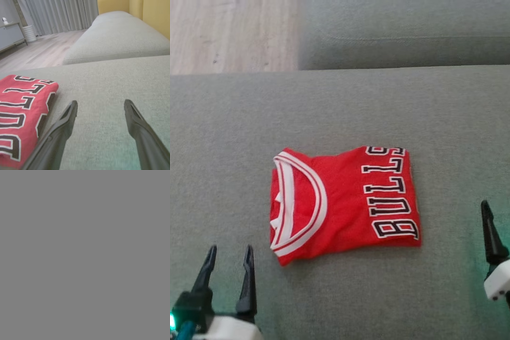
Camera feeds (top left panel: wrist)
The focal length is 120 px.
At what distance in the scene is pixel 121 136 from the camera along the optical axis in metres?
0.14

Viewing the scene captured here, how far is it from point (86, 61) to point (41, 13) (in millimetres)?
3692

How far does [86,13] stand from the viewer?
3238 mm

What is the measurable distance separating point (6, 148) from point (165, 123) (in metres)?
0.20

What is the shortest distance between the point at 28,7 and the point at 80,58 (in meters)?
3.86

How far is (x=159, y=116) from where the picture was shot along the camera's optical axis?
153mm

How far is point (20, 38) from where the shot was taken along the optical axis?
108.65 inches

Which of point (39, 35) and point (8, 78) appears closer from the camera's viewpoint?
point (8, 78)

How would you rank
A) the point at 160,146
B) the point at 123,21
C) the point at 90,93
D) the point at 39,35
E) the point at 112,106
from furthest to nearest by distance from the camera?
the point at 39,35 > the point at 123,21 > the point at 90,93 > the point at 112,106 > the point at 160,146

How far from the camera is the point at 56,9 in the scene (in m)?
3.38

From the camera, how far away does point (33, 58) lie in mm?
1918

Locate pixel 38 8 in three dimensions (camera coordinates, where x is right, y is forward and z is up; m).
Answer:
(-1.246, 3.469, 2.082)

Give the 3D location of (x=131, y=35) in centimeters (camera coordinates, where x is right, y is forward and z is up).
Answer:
(24.1, 60.0, 25.7)

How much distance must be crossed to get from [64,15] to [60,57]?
2267mm

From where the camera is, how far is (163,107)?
164mm

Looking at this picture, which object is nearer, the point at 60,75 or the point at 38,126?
the point at 38,126

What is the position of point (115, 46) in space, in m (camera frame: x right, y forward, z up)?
(0.146, 0.549, 0.182)

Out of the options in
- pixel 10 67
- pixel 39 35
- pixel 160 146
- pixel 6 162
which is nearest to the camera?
pixel 160 146

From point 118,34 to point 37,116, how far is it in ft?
2.09

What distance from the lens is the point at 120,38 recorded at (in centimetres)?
59.5

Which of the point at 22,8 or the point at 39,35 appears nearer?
the point at 22,8

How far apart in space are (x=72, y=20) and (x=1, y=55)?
1.98 metres

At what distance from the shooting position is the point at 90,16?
128.39 inches
